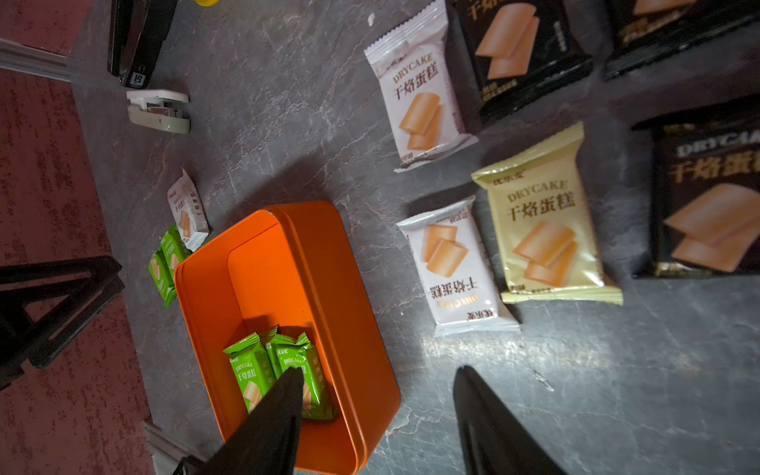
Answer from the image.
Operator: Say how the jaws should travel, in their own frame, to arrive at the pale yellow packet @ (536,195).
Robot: It's 8.5 cm right, 4.1 cm up and 7.3 cm forward in the gripper's frame.
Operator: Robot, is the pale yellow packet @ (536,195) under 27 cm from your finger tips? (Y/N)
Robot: Y
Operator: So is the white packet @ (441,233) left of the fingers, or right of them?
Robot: The answer is right.
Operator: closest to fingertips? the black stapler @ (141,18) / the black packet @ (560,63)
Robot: closer: the black packet
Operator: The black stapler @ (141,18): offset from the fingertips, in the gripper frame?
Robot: The fingertips will meet the black stapler @ (141,18) after a gripper-frame move of 27.0 cm left, 15.6 cm up and 30.7 cm forward.
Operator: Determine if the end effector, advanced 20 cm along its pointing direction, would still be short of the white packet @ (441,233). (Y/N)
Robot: N
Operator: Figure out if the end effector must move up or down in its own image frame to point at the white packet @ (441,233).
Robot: Up, in the camera frame.
